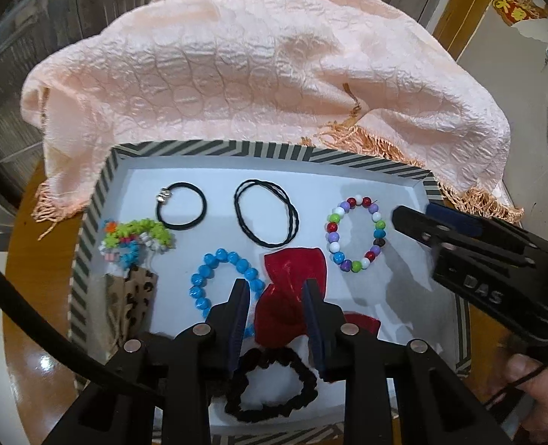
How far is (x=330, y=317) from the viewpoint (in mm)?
88

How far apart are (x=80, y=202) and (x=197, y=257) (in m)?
0.145

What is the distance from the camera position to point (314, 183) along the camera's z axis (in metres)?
0.220

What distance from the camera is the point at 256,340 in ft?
0.422

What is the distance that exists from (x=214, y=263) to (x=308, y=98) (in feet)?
0.640

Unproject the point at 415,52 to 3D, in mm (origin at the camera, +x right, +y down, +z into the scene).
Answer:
(180, -219, 195)

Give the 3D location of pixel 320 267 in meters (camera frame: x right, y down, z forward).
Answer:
(0.035, 0.034, 0.171)

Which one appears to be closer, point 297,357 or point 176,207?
point 297,357

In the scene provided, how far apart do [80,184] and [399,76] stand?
1.191 feet

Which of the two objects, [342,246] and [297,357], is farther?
[342,246]

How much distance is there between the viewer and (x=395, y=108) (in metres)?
0.235

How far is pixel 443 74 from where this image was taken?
7.39 inches

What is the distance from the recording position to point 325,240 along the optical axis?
19.8 centimetres

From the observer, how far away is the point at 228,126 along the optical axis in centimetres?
23.9

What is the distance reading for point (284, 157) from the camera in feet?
0.665

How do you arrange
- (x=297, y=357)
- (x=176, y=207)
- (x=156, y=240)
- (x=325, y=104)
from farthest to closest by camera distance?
(x=325, y=104) > (x=176, y=207) > (x=156, y=240) > (x=297, y=357)

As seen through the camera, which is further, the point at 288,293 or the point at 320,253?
the point at 320,253

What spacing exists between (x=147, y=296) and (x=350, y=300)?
162 millimetres

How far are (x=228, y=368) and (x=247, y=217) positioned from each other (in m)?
0.141

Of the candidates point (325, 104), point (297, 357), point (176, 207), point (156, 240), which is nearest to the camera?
point (297, 357)

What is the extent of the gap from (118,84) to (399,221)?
0.289m

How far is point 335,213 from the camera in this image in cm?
20.3

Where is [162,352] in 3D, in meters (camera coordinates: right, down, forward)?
(-0.041, 0.047, 0.067)
